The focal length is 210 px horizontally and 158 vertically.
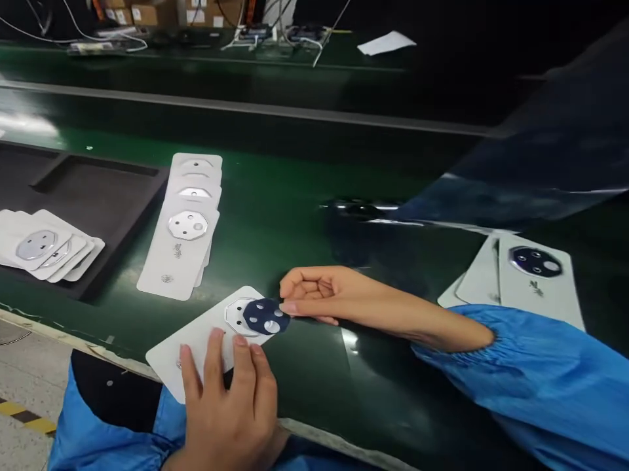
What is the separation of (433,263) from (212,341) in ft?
1.072

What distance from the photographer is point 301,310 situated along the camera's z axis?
0.246 meters

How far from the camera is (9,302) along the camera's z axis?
116mm

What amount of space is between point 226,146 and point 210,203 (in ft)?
0.890

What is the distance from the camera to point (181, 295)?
0.227m

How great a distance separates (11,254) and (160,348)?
0.243 metres

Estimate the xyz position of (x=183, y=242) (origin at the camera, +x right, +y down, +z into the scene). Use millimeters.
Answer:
(-154, 11, 241)

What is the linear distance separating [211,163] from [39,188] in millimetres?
305

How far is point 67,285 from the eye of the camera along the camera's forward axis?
14.4 centimetres

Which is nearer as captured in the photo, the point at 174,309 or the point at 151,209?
the point at 174,309

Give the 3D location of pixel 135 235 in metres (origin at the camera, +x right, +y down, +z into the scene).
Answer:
(-0.230, -0.002, 0.227)

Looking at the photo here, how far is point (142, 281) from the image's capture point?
0.208m

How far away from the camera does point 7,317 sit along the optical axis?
11.1 cm

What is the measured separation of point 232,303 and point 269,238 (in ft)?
0.449

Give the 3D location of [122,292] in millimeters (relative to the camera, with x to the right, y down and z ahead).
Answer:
(-225, 102, 195)

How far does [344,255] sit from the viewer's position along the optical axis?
0.364 metres

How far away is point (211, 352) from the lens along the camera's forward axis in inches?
8.01

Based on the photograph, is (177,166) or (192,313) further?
(177,166)

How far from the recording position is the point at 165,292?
218mm

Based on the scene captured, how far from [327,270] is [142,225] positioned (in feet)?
0.830

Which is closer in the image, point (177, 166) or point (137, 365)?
point (137, 365)
